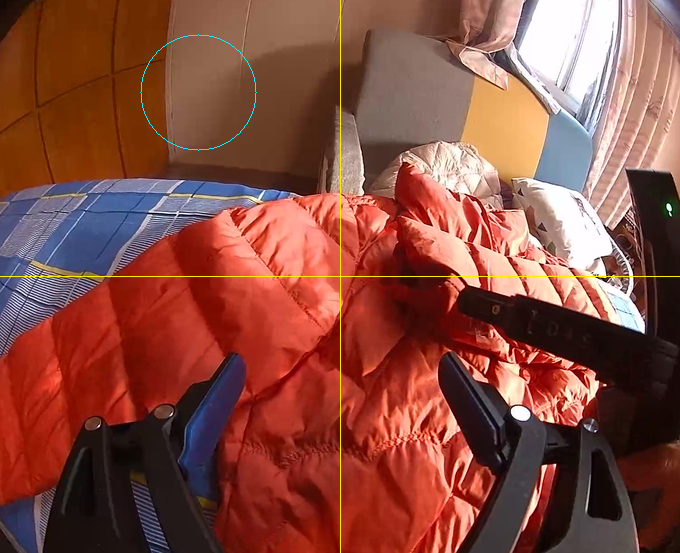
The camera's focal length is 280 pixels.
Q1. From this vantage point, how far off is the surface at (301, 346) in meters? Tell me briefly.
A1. 0.171 meters or so.

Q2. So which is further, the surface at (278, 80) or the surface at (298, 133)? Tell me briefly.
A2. Looks like the surface at (298, 133).

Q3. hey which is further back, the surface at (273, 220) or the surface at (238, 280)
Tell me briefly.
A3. Probably the surface at (273, 220).

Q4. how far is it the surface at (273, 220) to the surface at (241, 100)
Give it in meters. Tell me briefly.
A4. It comes to 1.149 meters.

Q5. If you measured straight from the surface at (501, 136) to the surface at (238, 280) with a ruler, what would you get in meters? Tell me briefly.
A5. The distance is about 1.032 meters.

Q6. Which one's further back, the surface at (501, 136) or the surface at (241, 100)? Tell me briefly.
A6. The surface at (241, 100) is farther.

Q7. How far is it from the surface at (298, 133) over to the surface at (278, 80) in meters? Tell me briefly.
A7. ~0.271 meters

